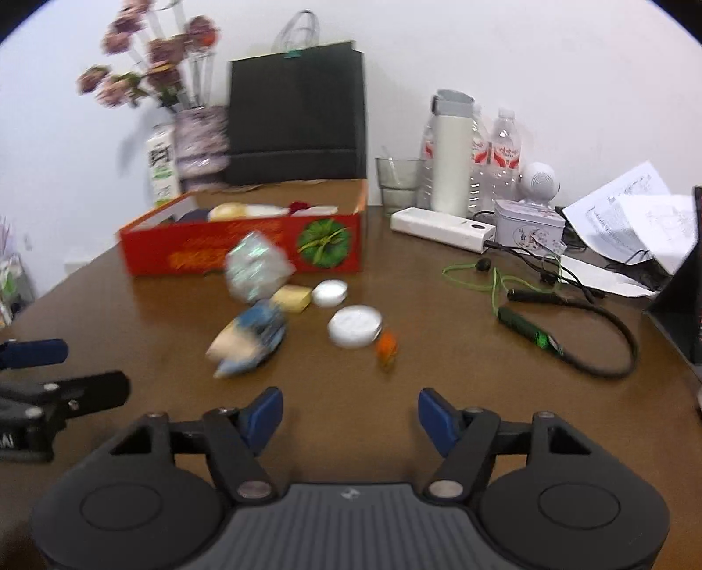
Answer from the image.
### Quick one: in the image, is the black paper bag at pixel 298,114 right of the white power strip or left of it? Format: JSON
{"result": "left"}

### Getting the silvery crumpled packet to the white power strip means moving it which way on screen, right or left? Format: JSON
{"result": "right"}

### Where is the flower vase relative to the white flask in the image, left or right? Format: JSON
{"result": "left"}

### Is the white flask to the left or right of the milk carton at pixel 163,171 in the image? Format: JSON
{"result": "right"}

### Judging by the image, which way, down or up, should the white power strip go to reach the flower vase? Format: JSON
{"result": "up"}

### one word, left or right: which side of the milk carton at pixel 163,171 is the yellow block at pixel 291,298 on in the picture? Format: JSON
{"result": "right"}

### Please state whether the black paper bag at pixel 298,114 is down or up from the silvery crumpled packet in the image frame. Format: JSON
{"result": "up"}

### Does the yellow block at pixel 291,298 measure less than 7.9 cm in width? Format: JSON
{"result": true}

